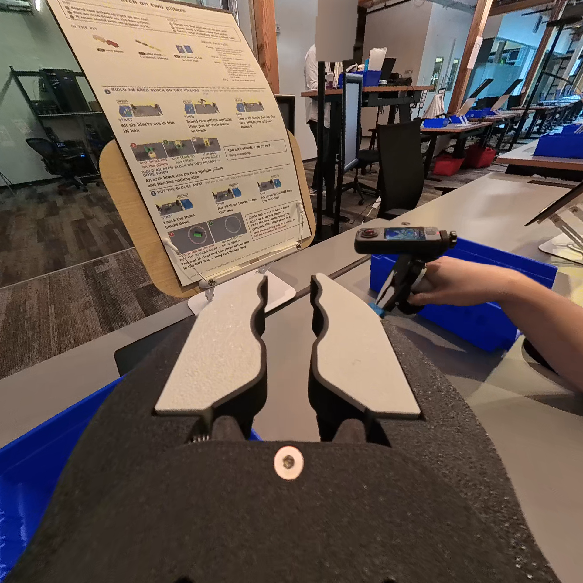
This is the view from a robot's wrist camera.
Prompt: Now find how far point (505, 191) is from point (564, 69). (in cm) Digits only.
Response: 633.9

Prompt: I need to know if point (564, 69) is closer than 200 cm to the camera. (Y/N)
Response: N.

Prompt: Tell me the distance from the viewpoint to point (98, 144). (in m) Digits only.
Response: 4.863

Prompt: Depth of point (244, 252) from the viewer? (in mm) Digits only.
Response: 443

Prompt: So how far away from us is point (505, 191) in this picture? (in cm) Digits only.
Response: 127.7

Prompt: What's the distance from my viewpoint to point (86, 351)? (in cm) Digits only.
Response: 47.6

